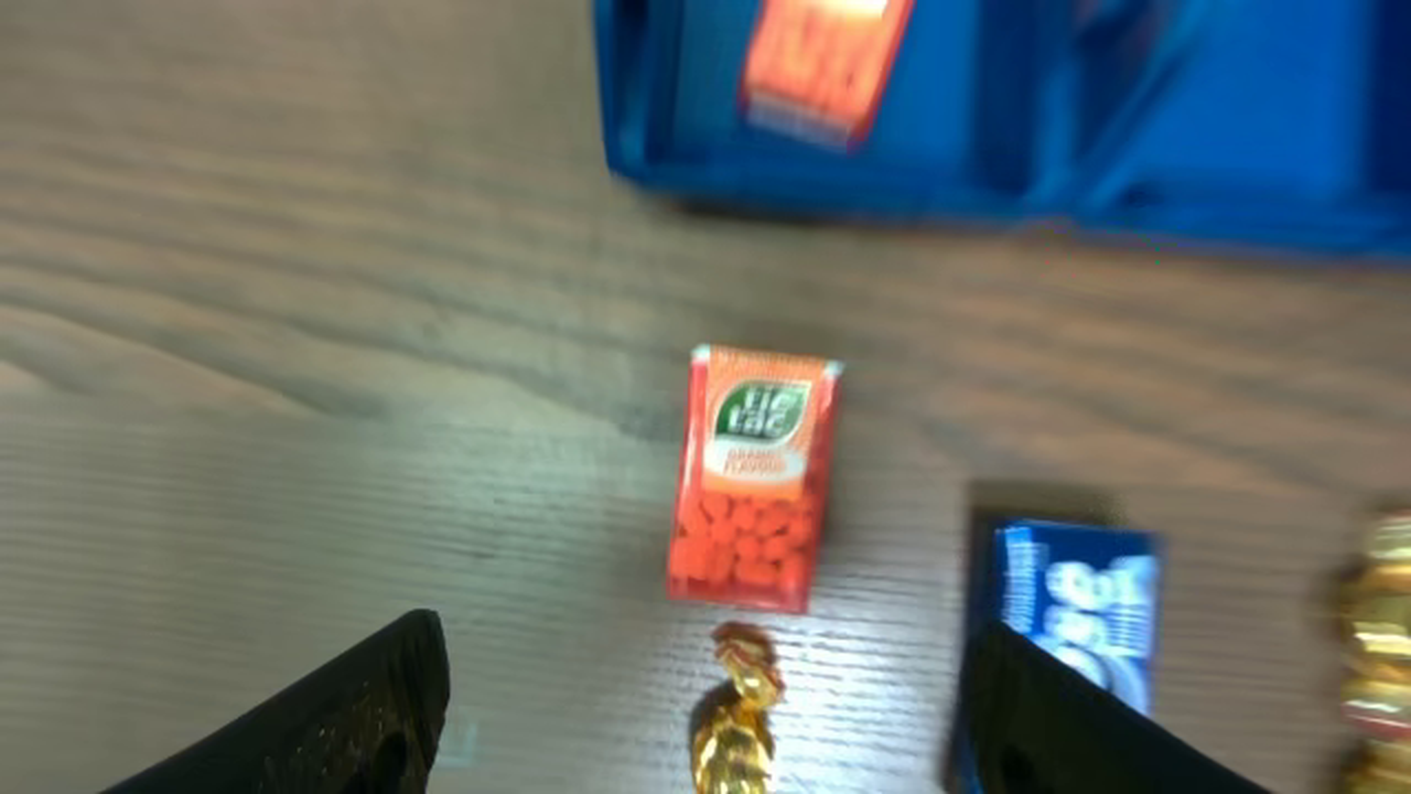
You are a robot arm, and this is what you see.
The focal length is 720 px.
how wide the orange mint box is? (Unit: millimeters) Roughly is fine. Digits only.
36
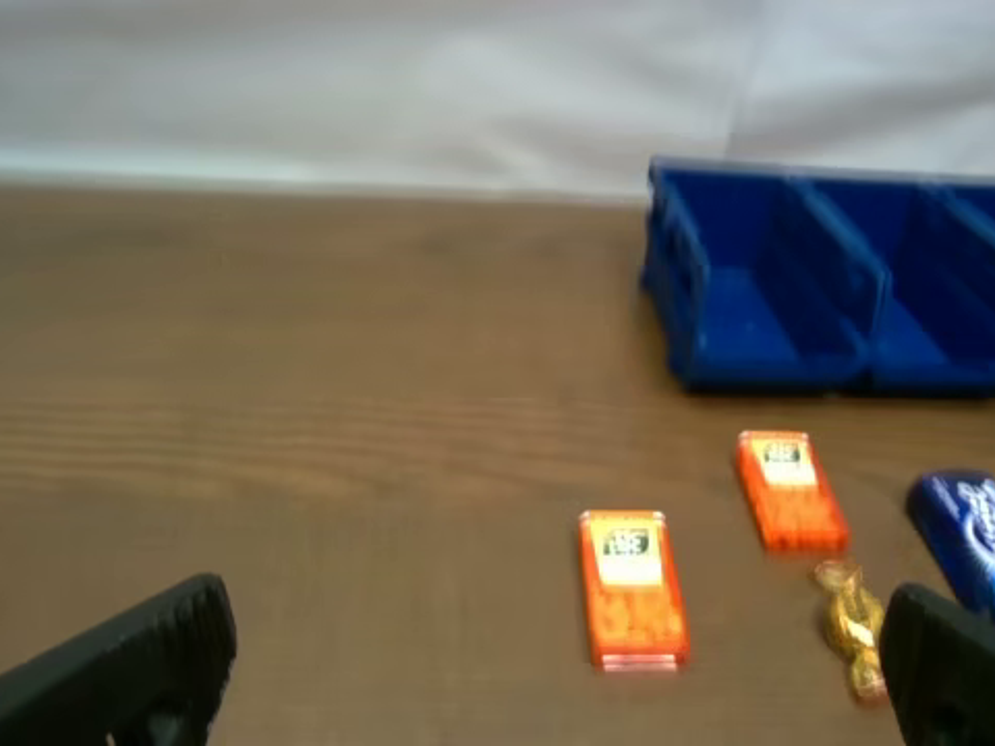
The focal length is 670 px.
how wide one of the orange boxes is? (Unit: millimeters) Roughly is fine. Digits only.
39
